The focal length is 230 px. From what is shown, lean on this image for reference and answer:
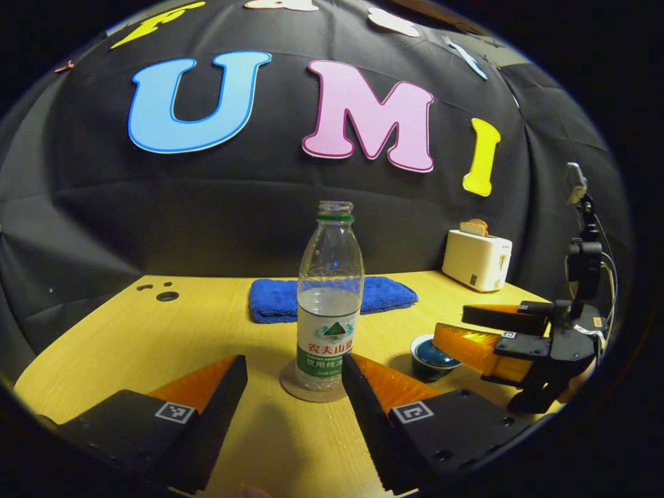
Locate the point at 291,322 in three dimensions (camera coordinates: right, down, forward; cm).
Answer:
(-6.7, 14.5, 37.2)

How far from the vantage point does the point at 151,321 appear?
0.29 metres

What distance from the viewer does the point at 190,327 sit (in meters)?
0.31

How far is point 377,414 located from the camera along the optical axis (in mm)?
75

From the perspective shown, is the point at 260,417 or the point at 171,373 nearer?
the point at 260,417

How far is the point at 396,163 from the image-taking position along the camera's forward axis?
50.8 centimetres

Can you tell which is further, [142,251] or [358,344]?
[142,251]

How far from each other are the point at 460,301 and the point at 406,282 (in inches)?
6.49

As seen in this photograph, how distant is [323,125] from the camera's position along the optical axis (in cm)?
42.2

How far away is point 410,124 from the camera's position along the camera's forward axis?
47.4 centimetres

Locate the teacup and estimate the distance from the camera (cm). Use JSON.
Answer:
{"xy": [431, 354], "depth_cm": 23.0}

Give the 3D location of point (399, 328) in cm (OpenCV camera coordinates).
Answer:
(12.6, 15.8, 37.5)

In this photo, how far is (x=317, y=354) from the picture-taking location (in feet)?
0.65

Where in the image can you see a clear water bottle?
[329,299]

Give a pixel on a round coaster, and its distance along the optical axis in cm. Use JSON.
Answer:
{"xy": [296, 386], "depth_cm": 22.2}

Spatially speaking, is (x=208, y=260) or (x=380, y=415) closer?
(x=380, y=415)

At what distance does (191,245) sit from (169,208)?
114 millimetres

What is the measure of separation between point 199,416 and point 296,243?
0.47m

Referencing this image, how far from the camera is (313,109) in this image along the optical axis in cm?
40.1

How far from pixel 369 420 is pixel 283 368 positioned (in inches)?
8.24
